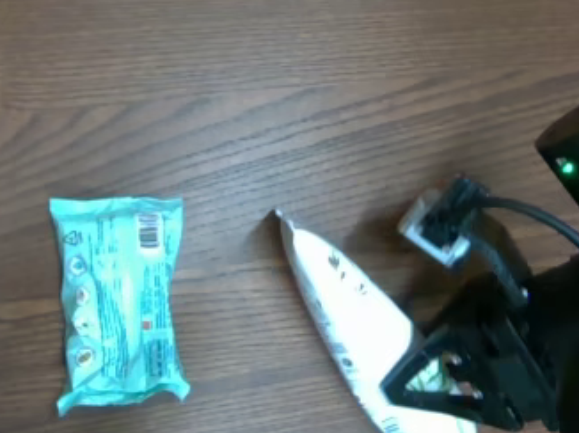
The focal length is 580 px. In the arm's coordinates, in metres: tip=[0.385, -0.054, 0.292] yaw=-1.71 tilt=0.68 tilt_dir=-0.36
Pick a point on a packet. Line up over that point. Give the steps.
Packet: pixel (119, 231)
Spot straight below the gripper: (163, 302)
Offset right in the picture ~ -0.030 m
Offset up in the picture ~ 0.044 m
Picture right, in the arm's axes = (cos(yaw), sin(yaw)) = (cos(-1.71), sin(-1.71)) = (-0.139, -0.990)
Picture up, in the arm's axes = (-sin(yaw), cos(yaw)) = (0.990, -0.139)
Move = offset right * picture right + offset up * picture up = -0.030 * (-0.139, -0.990) + 0.044 * (0.990, -0.139) = (0.048, 0.024) m
Target = tip + move = (0.385, -0.054) + (0.048, 0.024) = (0.433, -0.030) m
Length of the move = sqrt(0.048**2 + 0.024**2) = 0.054 m
Lined up before moving (within 0.02 m)? 0.054 >= 0.02, so no
